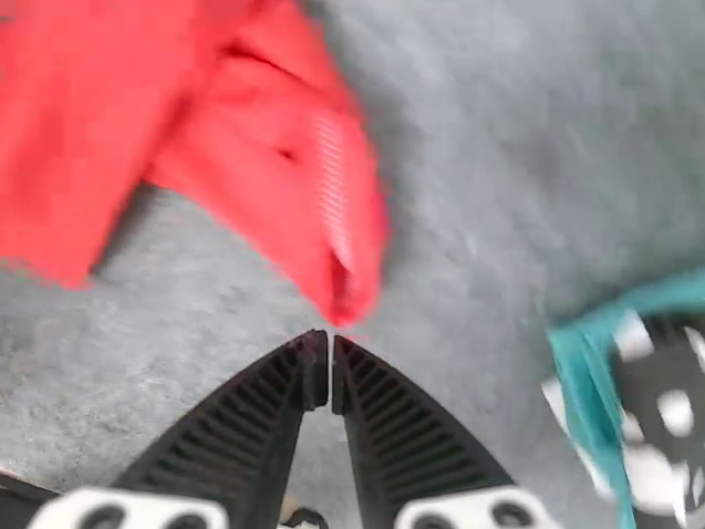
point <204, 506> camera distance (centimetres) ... 7.3
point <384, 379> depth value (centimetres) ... 11.3
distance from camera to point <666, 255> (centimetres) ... 21.8
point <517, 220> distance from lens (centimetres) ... 21.4
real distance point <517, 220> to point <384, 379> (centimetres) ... 12.8
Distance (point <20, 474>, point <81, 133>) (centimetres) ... 18.5
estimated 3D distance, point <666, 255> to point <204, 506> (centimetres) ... 21.9
